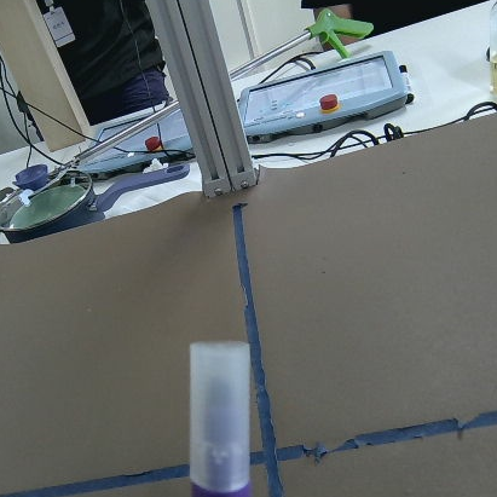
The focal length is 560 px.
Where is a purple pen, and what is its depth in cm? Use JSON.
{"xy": [220, 367], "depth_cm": 15.2}
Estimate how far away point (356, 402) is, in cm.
40.3
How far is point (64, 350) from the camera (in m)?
0.560
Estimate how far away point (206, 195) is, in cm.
69.3
